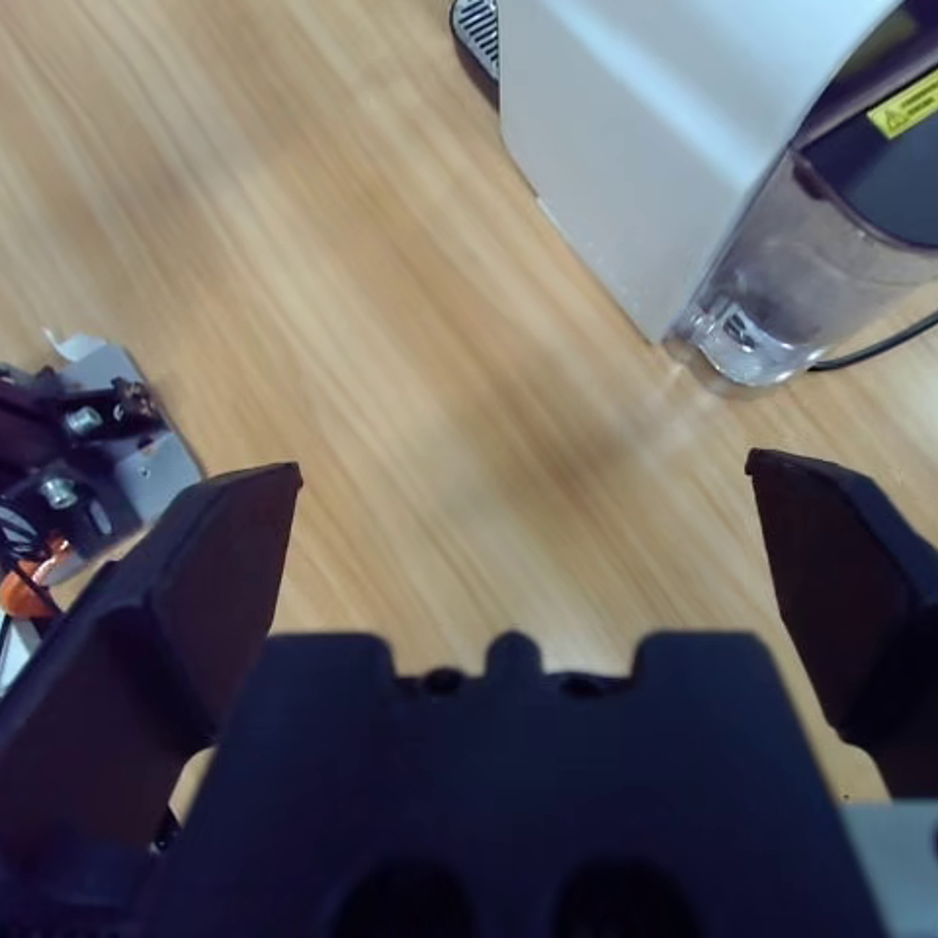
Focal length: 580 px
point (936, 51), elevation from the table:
16.7 cm
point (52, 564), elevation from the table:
1.8 cm
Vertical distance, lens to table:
34.0 cm
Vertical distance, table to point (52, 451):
5.0 cm
